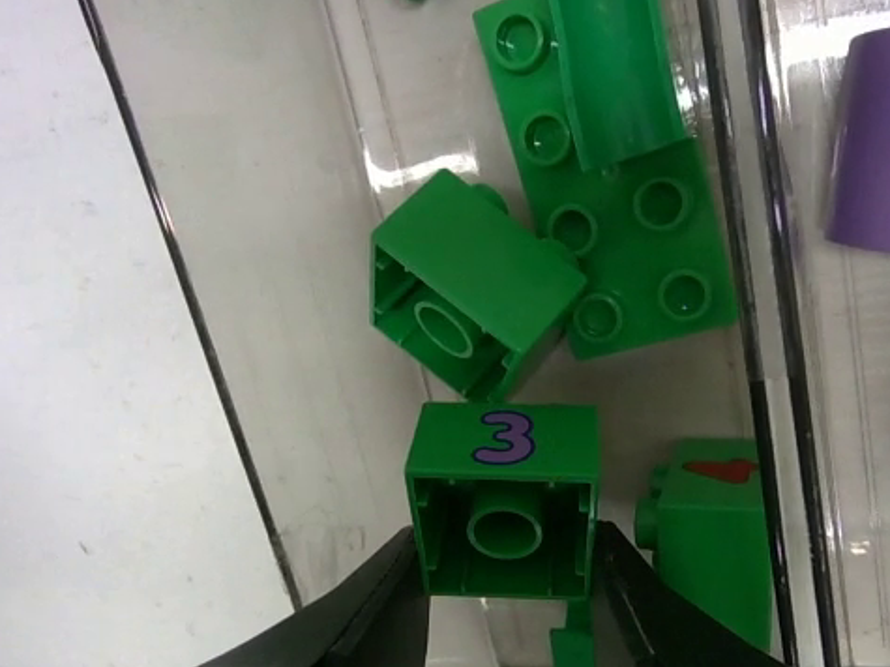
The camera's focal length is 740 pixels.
the green brick near (503, 480)_width: 3.0 cm.
